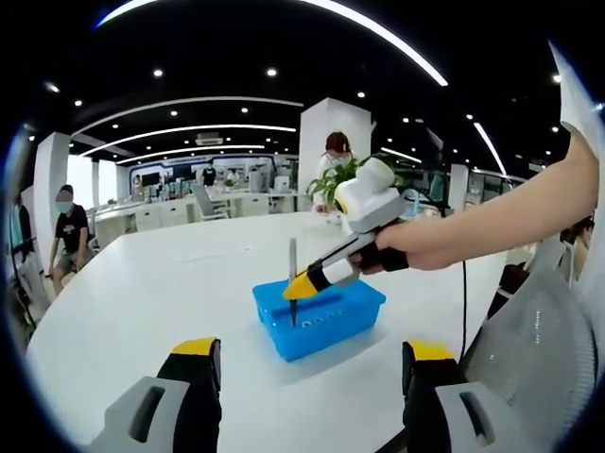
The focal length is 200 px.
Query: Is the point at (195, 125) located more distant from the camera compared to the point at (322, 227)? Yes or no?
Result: yes
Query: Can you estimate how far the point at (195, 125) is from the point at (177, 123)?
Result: 454mm
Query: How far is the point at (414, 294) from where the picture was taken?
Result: 378mm
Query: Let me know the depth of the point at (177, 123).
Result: 2995mm
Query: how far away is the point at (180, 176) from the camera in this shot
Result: 3943mm
